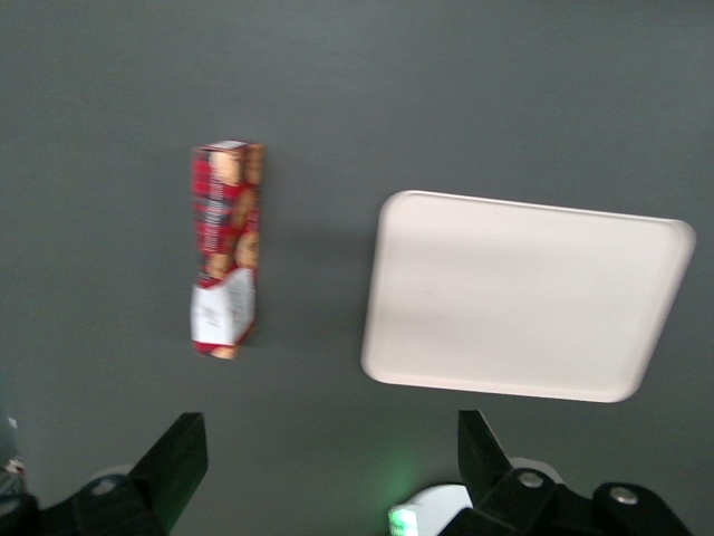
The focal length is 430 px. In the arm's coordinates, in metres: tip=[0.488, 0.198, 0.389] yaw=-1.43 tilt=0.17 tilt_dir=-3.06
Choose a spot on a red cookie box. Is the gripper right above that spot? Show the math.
Red cookie box: at (225, 249)
Where the gripper would land: (349, 223)
Error right in the picture: about -0.119 m
Error up in the picture: about -0.010 m
Picture right, in the arm's axes = (cos(yaw), sin(yaw)) = (cos(-1.43), sin(-1.43)) = (0.140, -0.990)
Picture up, in the arm's axes = (-sin(yaw), cos(yaw)) = (0.990, 0.140)
Move = error right * picture right + error up * picture up = -0.119 * (0.140, -0.990) + (-0.010) * (0.990, 0.140) = (-0.027, 0.116) m
Target = tip + move = (0.488, 0.198) + (-0.027, 0.116) = (0.461, 0.314) m
Distance to move = sqrt((-0.027)^2 + 0.116^2) = 0.119 m
Lined up (within 0.02 m)? 0.119 >= 0.02, so no
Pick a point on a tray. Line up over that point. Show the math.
Tray: at (526, 296)
Where the gripper would land: (349, 223)
Error right in the picture: about 0.203 m
Error up in the picture: about -0.089 m
Picture right, in the arm's axes = (cos(yaw), sin(yaw)) = (cos(-1.43), sin(-1.43)) = (0.140, -0.990)
Picture up, in the arm's axes = (-sin(yaw), cos(yaw)) = (0.990, 0.140)
Move = error right * picture right + error up * picture up = 0.203 * (0.140, -0.990) + (-0.089) * (0.990, 0.140) = (-0.060, -0.213) m
Target = tip + move = (0.488, 0.198) + (-0.060, -0.213) = (0.428, -0.015) m
Distance to move = sqrt((-0.060)^2 + (-0.213)^2) = 0.221 m
Lined up before the move (within 0.02 m)? 0.221 >= 0.02, so no
